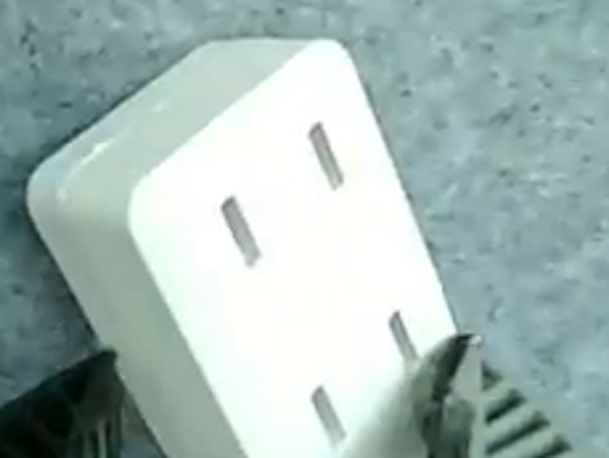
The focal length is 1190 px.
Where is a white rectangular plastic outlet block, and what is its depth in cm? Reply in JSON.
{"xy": [226, 221], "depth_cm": 11.6}
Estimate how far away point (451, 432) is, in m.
0.118
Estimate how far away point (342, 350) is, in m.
0.126
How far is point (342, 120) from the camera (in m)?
0.120
